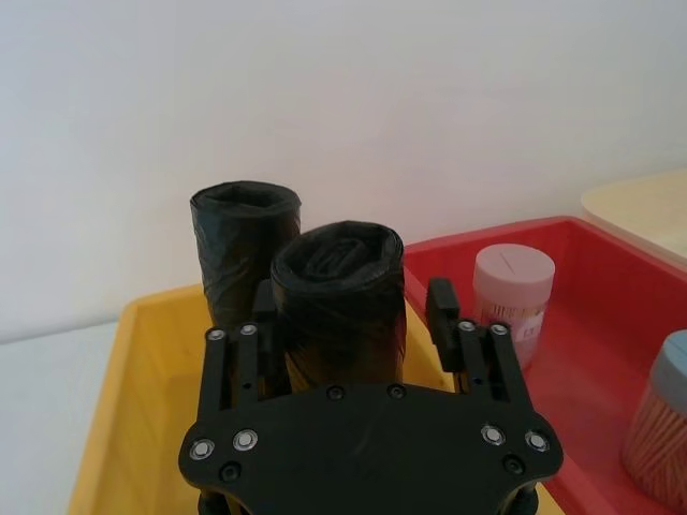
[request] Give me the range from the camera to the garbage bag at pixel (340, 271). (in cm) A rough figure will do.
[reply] 15 cm
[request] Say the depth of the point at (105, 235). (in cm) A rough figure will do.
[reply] 37 cm
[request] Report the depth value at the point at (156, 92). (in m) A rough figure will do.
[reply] 0.31 m
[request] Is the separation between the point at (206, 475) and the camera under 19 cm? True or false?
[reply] True
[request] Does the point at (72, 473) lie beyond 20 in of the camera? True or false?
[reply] False
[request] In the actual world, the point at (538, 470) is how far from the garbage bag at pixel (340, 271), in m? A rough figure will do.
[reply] 0.08 m
